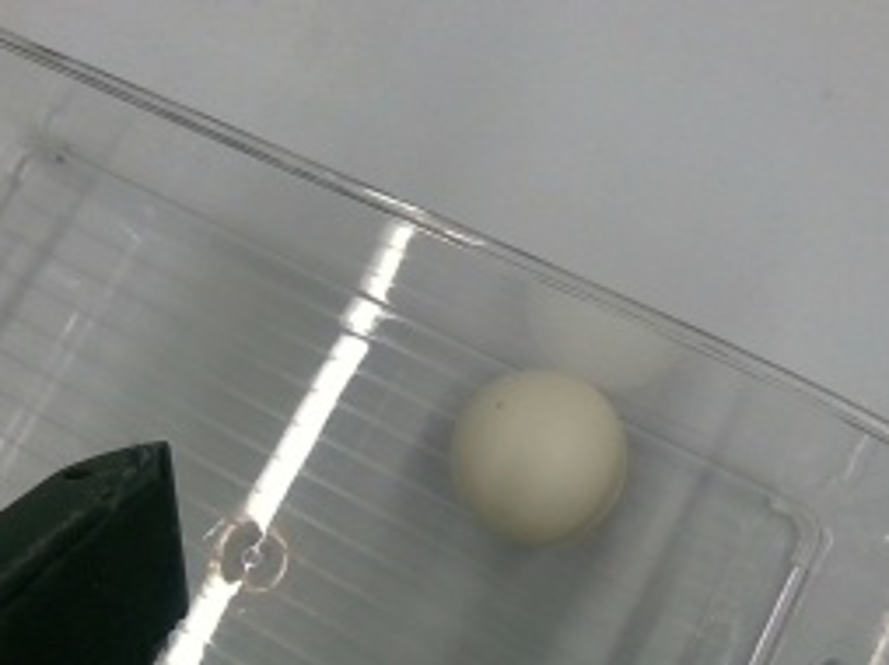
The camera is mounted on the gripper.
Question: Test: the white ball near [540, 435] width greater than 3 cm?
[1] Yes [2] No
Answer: [1] Yes

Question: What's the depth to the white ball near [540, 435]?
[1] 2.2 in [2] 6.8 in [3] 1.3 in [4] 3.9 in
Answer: [2] 6.8 in

